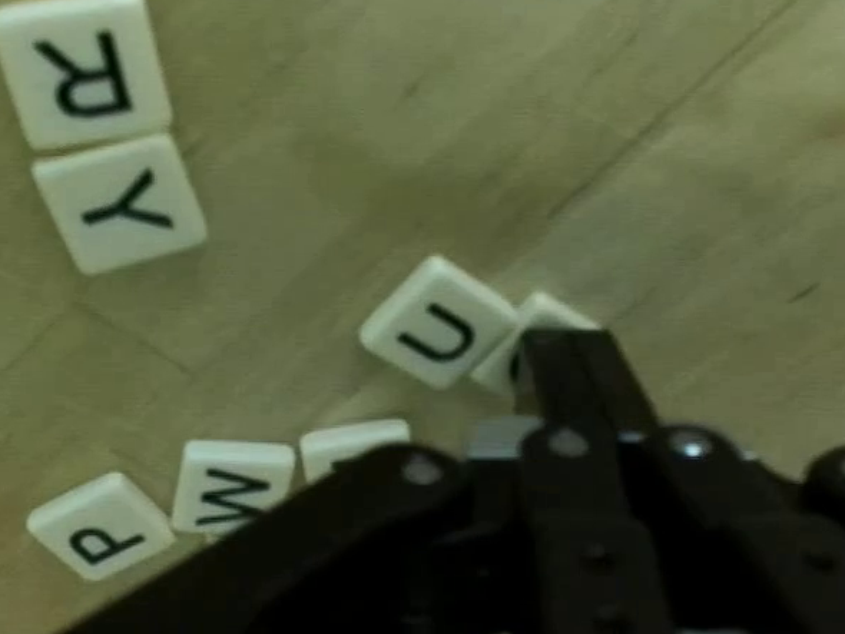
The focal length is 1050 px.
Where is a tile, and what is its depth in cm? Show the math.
Pixel: (73, 42)
Edges: (7, 83), (157, 52)
Span in pixels = √((157 − 7)² + (83 − 52)²) = 153 px
Real span ≈ 1.9 cm
Depth = focal length × real span ÷ span in pixels = 1050 × 1.9 ÷ 153 = 13.0 cm
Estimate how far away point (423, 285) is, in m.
0.160
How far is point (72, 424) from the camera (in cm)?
17.0
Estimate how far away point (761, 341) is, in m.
0.184
